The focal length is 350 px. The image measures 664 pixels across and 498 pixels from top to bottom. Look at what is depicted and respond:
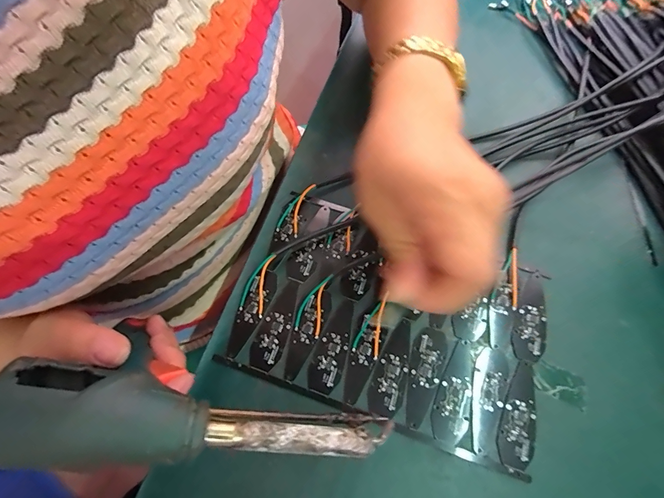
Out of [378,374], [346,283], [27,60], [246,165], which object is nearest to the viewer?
[27,60]

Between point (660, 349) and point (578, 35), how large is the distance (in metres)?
0.312

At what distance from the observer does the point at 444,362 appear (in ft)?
0.781

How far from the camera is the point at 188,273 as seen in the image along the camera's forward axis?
291 mm

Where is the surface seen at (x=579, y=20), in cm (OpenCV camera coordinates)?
(25.8, -23.9, 36.5)

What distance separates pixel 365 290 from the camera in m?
0.259

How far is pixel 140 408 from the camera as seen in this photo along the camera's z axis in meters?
0.149

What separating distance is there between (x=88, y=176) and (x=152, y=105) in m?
0.043

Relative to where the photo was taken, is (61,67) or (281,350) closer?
(61,67)

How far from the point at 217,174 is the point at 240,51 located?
63mm

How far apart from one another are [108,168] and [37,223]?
3.7cm

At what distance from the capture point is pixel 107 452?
0.145 meters

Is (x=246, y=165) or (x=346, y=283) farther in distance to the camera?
(x=346, y=283)

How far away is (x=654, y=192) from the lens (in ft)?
0.980

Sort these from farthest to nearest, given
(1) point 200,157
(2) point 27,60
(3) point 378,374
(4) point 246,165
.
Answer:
(3) point 378,374, (4) point 246,165, (1) point 200,157, (2) point 27,60

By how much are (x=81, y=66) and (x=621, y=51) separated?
449mm

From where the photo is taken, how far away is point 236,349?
0.240m

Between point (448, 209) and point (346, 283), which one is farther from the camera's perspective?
point (346, 283)

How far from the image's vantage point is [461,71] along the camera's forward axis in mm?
217

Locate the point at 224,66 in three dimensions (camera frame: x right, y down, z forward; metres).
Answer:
(-0.052, -0.088, 0.169)

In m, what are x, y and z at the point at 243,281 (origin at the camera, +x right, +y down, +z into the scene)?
(-0.066, 0.025, 0.260)

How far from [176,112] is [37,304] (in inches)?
4.76

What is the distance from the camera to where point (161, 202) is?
181 millimetres
